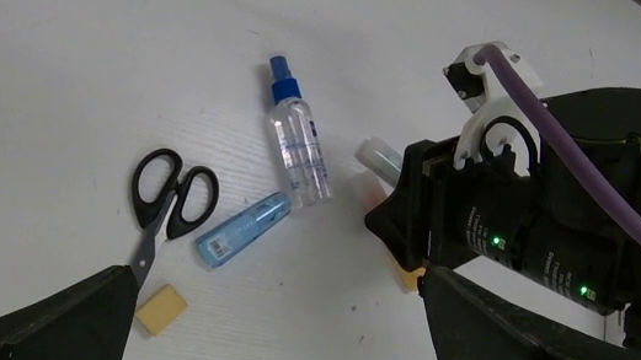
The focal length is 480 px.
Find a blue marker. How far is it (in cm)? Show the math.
Pixel: (242, 230)
Opposite edges: (200, 257), (288, 198)
Size in the image = √((288 − 200)² + (257 − 198)²) = 106 px
Real size ≈ 8.6 cm
Depth = focal length × real size ÷ size in the image = 480 × 8.6 ÷ 106 = 38.9 cm
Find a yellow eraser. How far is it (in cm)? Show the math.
Pixel: (161, 309)
Opposite edges: (142, 326), (179, 294)
Size in the image = √((179 − 142)² + (326 − 294)²) = 49 px
Real size ≈ 3.3 cm
Depth = focal length × real size ÷ size in the image = 480 × 3.3 ÷ 49 = 32.3 cm
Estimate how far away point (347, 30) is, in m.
0.450
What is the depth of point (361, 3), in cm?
46.0
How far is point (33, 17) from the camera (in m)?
0.337
